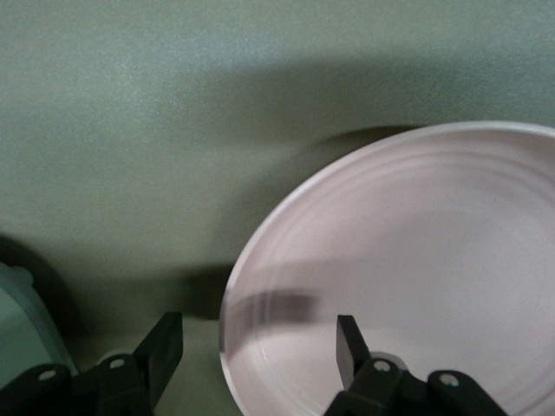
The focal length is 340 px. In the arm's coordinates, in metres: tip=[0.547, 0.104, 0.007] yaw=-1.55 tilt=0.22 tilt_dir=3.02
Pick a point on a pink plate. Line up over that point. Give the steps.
Pink plate: pixel (416, 261)
Spot straight below the gripper: (259, 334)
Offset right in the image ≈ 0.075 m
Offset up in the image ≈ 0.036 m
Image right, in the arm's axes = (cos(yaw), sin(yaw)) = (cos(-1.55), sin(-1.55)) = (0.021, -1.000)
Image up, in the arm's axes = (-sin(yaw), cos(yaw)) = (1.000, 0.021)
Move = offset right × image right + offset up × image up = 0.075 × (0.021, -1.000) + 0.036 × (1.000, 0.021) = (0.038, -0.074) m
Target = tip + move = (0.547, 0.104) + (0.038, -0.074) = (0.585, 0.030) m
Length of the move = √(0.038² + (-0.074)²) = 0.083 m
Lined up before the move (within 0.02 m)? 0.083 ≥ 0.02, so no
